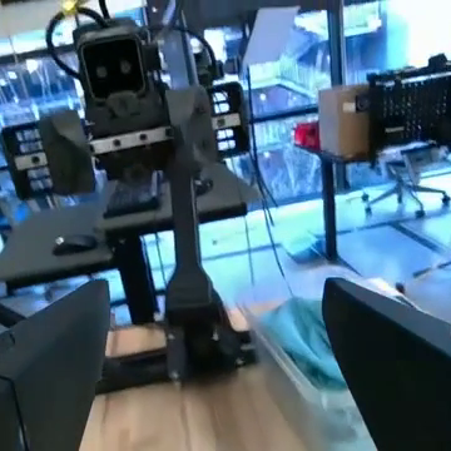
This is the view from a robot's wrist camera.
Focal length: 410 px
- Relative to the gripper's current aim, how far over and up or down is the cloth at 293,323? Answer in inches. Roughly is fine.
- 5 in to the right / 9 in down
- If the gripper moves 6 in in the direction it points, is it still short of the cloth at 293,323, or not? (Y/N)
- Y
